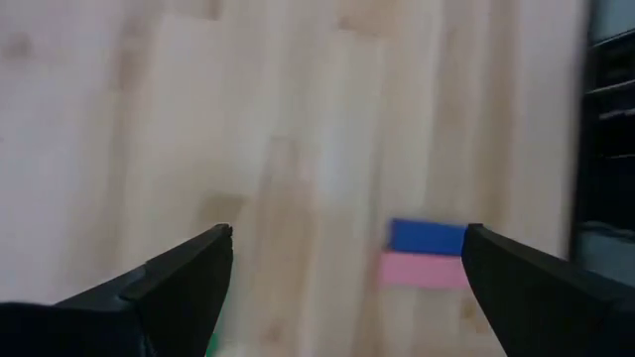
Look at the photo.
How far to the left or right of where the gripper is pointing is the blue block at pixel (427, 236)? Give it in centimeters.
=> The horizontal offset in the image from the tool tip to the blue block at pixel (427, 236) is 7.4 cm right.
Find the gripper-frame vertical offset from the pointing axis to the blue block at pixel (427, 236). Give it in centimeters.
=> The gripper's vertical error to the blue block at pixel (427, 236), expressed in its own frame, is 7.2 cm down.
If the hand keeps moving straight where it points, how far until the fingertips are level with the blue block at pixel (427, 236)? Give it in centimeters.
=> Projected onto the approach axis, the distance from the fingertips to the blue block at pixel (427, 236) comes to 12.7 cm.
